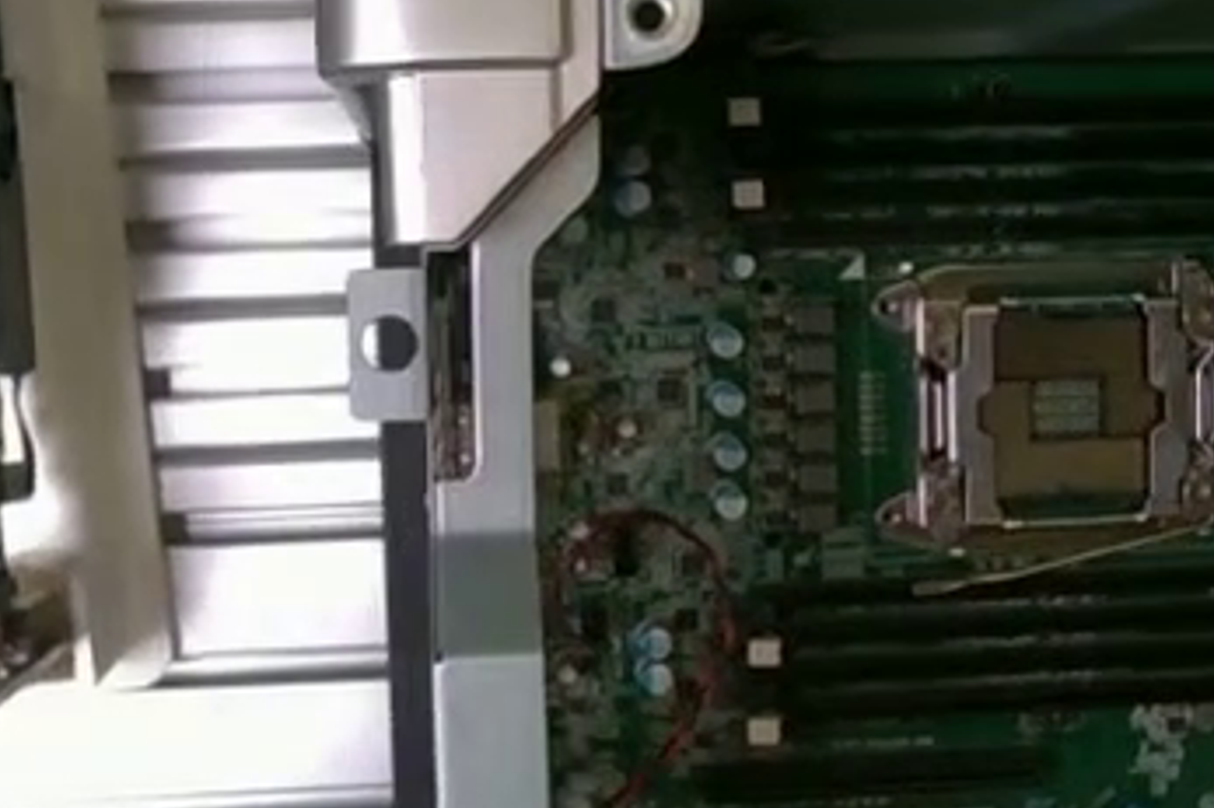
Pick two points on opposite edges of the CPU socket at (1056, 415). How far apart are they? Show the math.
Actual span ~ 7.4 cm
Opposite edges: (1054, 267), (1058, 543)
Span in the image = sqrt((1058 - 1054)**2 + (543 - 267)**2) = 276 px
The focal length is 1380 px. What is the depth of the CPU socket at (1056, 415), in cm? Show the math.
Depth = focal length * actual span / span in the image = 1380 * 7.4 / 276 = 37.0 cm
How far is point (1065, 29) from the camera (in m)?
0.334
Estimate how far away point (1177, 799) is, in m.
0.374
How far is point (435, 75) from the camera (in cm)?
20.7
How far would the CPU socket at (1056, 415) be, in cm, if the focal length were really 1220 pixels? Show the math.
Depth = focal length * actual span / span in the image = 1220 * 7.4 / 276 = 32.7 cm
